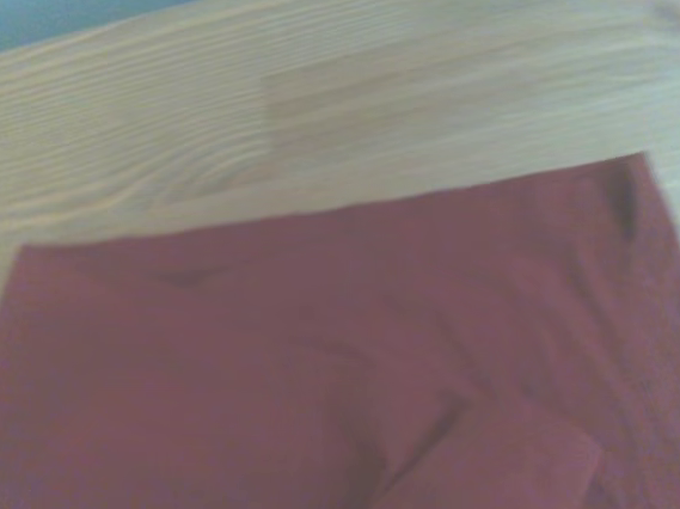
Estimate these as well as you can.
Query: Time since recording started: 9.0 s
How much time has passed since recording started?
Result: 9.0 seconds have passed since recording started.
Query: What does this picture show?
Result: A blurry close-up shows a wrinkled, dull red piece of fabric lying on a light wooden surface.
Query: Would the spot at column 269, row 293 be more than 20 inches from the camera in this shot?
Result: nope
Query: Calculate the distance from the point at pixel column 253, row 362 to the spot at column 531, row 10.
Result: 7.1 inches
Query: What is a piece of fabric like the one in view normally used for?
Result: Clothing or covering things
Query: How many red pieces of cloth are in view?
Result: Just one
